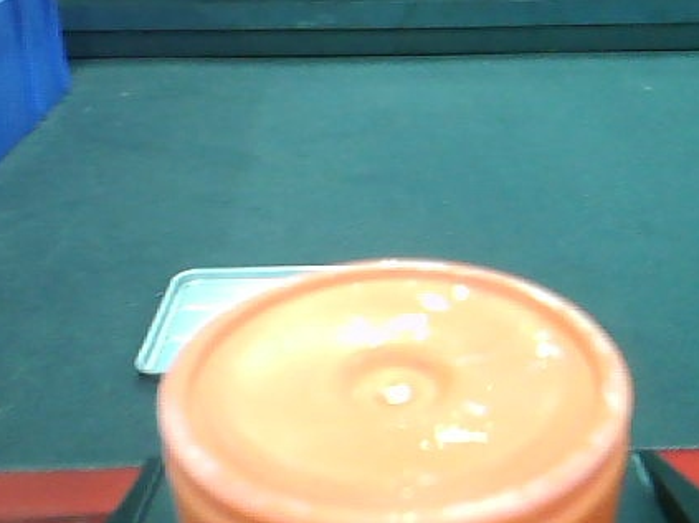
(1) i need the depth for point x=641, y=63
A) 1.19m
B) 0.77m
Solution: A)
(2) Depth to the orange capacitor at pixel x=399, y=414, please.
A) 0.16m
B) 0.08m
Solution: B)
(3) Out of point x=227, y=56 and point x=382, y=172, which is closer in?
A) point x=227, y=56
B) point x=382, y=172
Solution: B)
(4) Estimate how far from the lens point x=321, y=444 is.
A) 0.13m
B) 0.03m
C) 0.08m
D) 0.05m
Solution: C)
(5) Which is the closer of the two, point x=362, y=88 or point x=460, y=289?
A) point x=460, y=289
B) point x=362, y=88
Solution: A)
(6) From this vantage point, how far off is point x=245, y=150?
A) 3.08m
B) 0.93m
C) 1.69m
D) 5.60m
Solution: B)
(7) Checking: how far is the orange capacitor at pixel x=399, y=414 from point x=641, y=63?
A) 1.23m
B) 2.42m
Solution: A)
